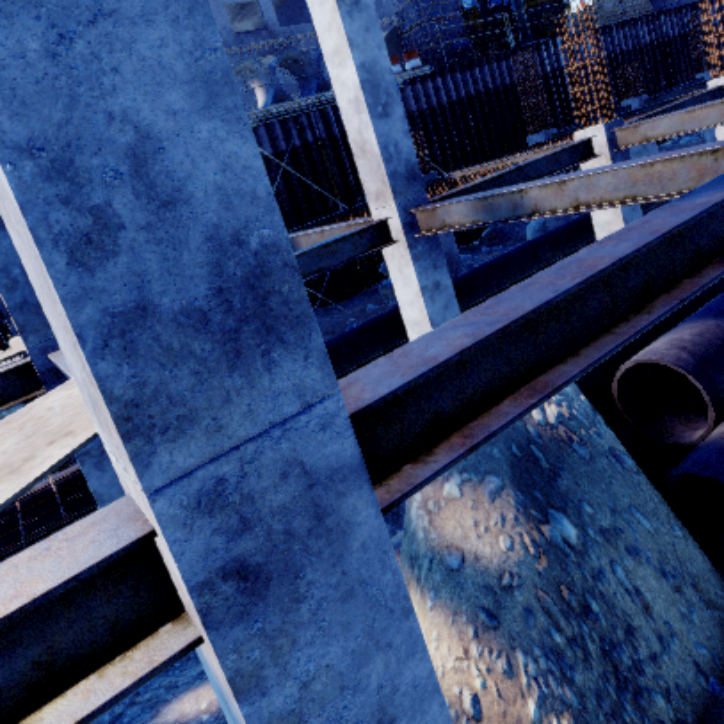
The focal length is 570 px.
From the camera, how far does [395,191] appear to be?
788 cm

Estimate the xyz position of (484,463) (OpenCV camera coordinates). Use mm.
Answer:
(928, 768, 4609)

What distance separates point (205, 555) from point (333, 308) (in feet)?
54.2

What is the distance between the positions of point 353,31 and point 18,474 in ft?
23.3

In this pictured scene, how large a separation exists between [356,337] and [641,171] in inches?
237

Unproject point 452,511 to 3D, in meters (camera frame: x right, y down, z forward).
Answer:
(0.66, 1.11, 4.47)

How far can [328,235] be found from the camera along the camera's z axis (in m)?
10.1

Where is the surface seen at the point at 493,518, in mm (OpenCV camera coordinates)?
(937, 1126, 4373)

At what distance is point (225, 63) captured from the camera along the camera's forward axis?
138 cm

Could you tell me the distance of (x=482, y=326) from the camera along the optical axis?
2.30 m

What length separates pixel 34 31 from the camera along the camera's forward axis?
1.13 m

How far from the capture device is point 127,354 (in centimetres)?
132

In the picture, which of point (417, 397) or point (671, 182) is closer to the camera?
point (417, 397)

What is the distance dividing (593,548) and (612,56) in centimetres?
2758

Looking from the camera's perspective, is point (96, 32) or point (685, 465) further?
point (685, 465)

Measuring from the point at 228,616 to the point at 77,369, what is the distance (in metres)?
0.80

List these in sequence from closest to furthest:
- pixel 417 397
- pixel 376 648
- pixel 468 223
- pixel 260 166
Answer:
pixel 260 166 → pixel 376 648 → pixel 417 397 → pixel 468 223

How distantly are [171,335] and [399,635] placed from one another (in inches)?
47.9

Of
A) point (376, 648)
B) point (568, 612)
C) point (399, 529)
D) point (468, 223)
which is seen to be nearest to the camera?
point (376, 648)

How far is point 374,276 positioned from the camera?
63.8ft

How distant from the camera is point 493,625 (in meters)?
4.07

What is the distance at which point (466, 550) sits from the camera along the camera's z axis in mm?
4319

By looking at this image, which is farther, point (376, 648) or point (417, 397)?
point (417, 397)
